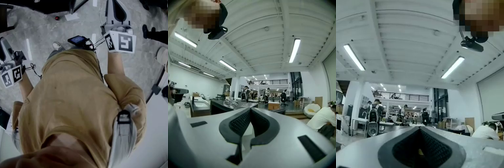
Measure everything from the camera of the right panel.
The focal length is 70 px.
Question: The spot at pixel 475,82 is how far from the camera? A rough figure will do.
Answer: 10 ft

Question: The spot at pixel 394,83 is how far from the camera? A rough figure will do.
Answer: 11 ft

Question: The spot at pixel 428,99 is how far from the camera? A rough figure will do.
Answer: 15 ft

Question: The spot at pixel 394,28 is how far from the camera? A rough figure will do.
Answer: 4 ft

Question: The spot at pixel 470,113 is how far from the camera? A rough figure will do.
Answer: 10 ft

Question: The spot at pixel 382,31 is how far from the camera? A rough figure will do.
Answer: 5 ft

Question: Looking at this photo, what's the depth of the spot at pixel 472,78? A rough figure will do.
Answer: 11 ft

